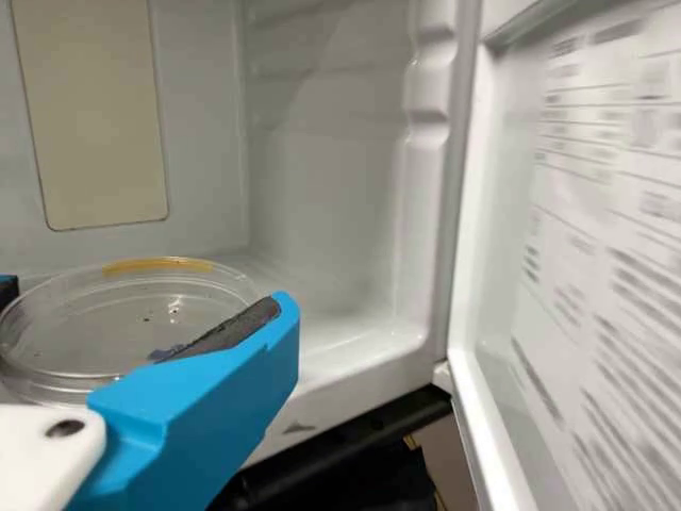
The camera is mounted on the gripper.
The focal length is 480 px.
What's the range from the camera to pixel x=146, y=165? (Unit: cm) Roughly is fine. about 43 centimeters
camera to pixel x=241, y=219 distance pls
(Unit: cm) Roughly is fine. about 48 centimeters
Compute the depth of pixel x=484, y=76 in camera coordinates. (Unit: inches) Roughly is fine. about 10 inches
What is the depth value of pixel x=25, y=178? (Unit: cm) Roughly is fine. about 38 centimeters
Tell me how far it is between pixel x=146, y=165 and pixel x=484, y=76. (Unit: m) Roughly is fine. about 0.30 meters
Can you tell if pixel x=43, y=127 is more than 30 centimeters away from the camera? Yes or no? yes
